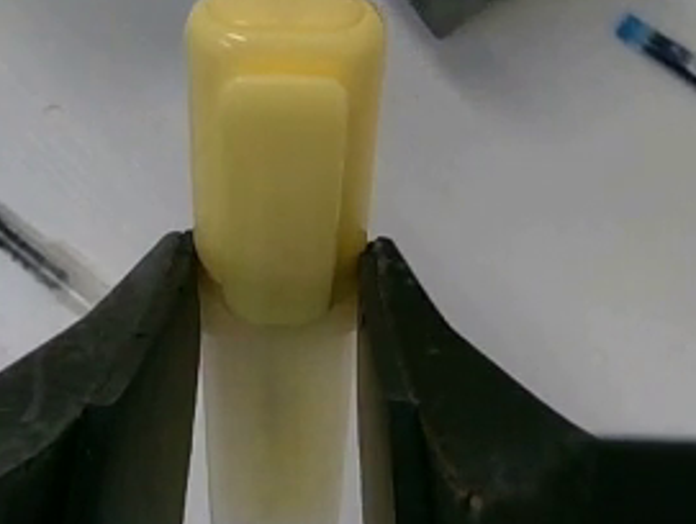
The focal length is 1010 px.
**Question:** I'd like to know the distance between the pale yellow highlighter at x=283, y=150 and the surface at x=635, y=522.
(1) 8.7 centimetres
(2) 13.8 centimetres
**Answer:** (1)

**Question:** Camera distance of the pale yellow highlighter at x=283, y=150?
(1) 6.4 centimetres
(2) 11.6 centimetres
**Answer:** (2)

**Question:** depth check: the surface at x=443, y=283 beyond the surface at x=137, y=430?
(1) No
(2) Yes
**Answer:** (2)

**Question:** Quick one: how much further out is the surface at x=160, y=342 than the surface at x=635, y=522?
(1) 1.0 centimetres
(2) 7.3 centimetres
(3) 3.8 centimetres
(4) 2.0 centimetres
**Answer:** (2)

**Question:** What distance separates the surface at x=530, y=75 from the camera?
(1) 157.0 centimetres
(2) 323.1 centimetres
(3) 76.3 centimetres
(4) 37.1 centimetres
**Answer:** (4)

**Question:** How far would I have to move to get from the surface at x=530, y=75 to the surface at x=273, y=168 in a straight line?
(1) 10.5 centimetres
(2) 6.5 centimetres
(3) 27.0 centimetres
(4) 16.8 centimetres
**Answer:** (3)

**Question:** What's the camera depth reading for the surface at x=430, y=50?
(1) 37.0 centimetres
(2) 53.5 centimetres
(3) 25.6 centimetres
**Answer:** (1)

